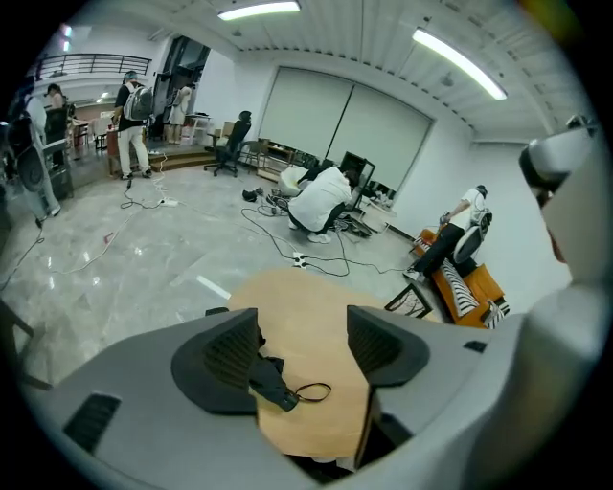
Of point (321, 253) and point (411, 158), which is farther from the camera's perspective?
point (411, 158)

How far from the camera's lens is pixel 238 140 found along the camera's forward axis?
6.415ft

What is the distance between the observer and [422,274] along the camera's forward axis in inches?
64.81

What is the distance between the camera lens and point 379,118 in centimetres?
215.6

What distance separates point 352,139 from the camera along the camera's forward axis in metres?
2.525

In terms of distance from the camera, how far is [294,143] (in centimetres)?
282.2

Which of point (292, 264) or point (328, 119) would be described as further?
point (328, 119)

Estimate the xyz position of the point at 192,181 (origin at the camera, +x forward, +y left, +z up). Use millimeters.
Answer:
(1685, 1629, 876)

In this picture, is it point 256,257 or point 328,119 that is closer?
point 256,257

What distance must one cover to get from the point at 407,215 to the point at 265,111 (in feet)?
12.926

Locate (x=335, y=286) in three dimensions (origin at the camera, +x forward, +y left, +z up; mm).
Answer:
(489, -109, -159)

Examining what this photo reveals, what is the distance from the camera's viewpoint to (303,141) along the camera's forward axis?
276.9cm

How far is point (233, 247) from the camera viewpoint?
1.065 m

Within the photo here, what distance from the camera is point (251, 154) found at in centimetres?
282.2

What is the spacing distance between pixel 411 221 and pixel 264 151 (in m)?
3.552

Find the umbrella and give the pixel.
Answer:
[271,382]

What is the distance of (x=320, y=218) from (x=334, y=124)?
256.6 centimetres

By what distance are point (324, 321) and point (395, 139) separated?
3.492 meters
